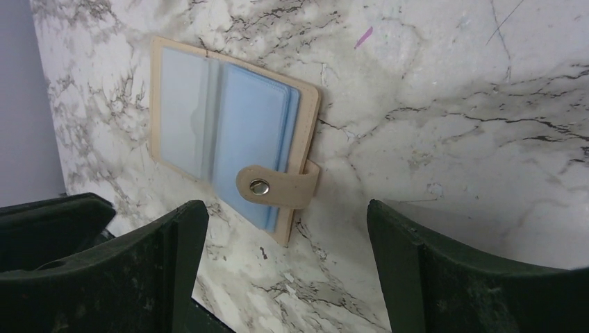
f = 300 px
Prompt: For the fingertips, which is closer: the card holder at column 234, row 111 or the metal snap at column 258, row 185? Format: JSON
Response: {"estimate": "metal snap"}

